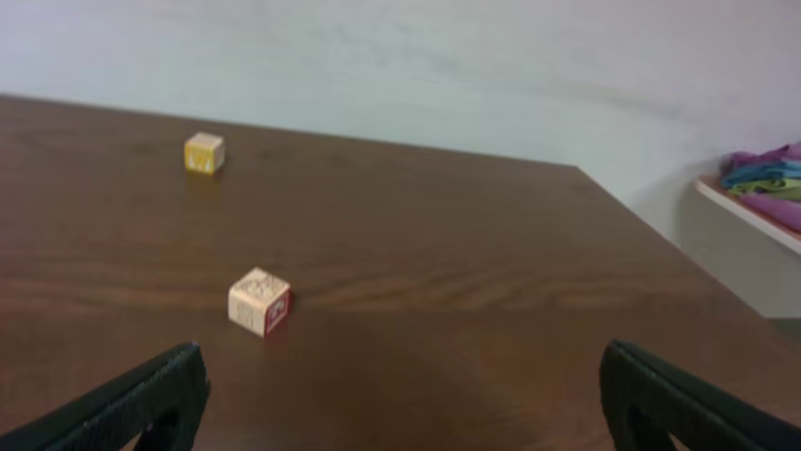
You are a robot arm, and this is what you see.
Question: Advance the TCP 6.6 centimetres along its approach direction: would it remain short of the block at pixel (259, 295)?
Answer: Yes

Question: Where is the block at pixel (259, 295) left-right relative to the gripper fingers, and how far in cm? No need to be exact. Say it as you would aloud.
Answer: Left nine centimetres

